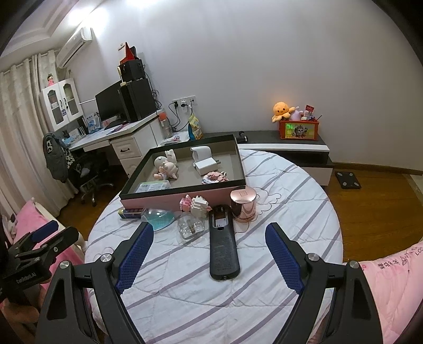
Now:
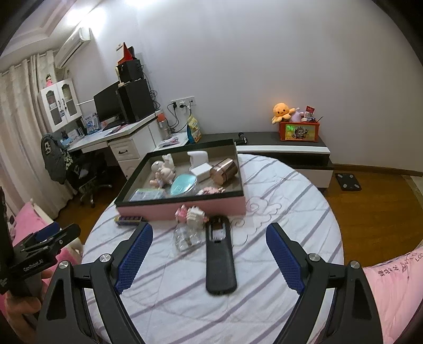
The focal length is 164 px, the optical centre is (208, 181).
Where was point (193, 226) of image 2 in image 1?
[197, 214]
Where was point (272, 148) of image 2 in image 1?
[273, 146]
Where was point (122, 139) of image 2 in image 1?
[124, 137]
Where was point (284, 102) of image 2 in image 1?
[284, 101]
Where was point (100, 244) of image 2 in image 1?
[104, 234]
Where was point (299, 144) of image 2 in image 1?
[299, 143]
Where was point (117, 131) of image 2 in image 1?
[119, 129]
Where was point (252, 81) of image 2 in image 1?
[253, 81]
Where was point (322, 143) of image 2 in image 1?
[321, 141]
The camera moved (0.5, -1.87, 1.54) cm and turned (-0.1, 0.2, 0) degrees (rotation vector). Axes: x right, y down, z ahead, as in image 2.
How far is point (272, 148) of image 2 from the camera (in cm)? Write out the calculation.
Same point in image 1: (273, 146)
Lens distortion: too large to triangulate
Depth ≈ 108.2 cm
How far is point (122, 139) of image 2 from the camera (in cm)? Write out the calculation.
Same point in image 1: (124, 137)
Lens distortion: too large to triangulate
Depth ≈ 114.6 cm
